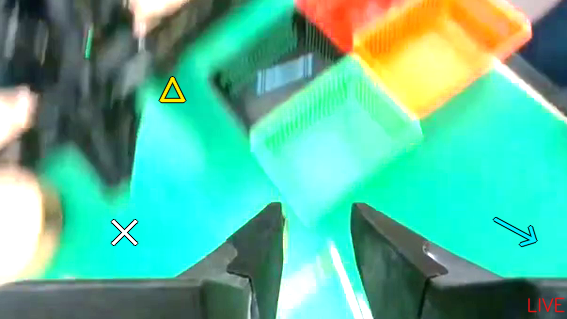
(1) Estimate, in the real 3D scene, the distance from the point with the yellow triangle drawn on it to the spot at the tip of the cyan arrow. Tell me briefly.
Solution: 49.8 centimeters or so.
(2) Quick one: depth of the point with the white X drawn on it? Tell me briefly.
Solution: The depth is 41.5 centimeters.
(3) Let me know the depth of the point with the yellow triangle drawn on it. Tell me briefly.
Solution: 46.3 centimeters or so.
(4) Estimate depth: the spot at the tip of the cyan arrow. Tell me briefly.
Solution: 31.5 centimeters, roughly.
